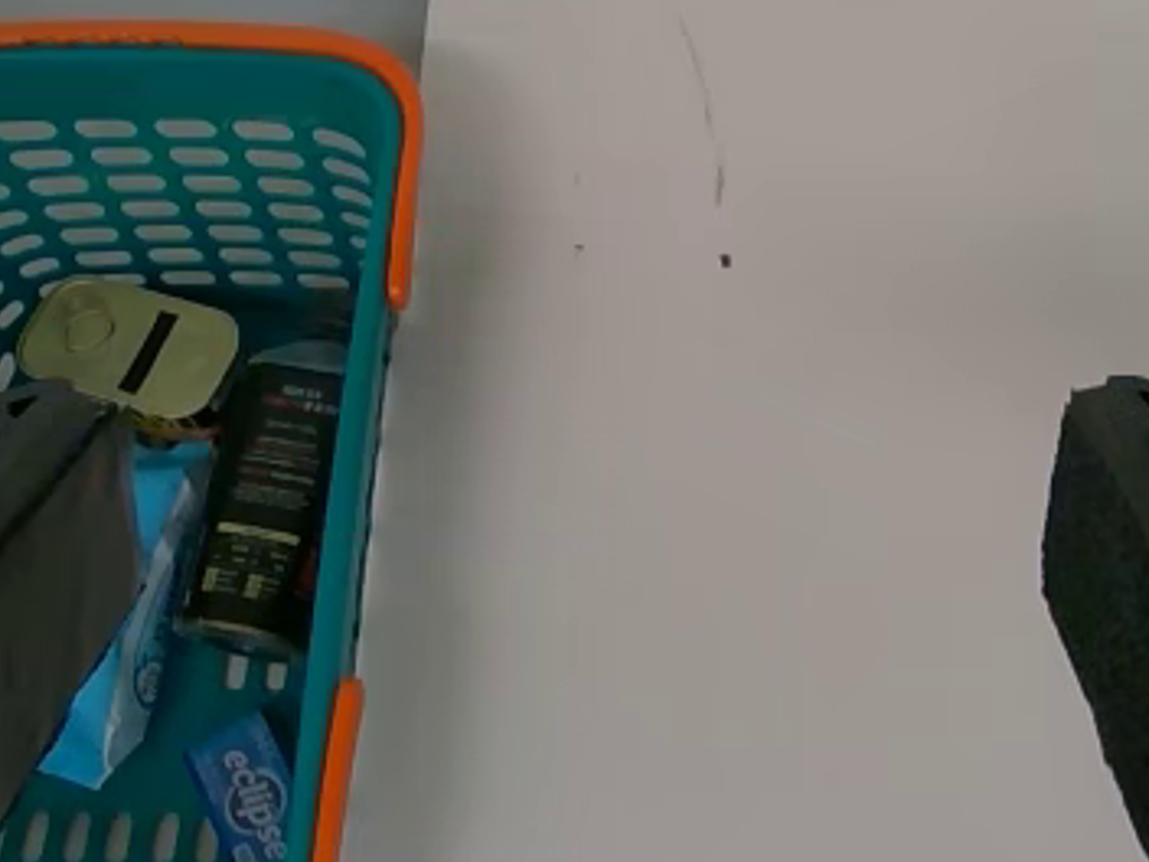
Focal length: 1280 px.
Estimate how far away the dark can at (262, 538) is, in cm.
54.0
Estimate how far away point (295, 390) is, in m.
0.56
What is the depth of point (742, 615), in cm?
43.8
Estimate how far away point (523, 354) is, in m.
0.48
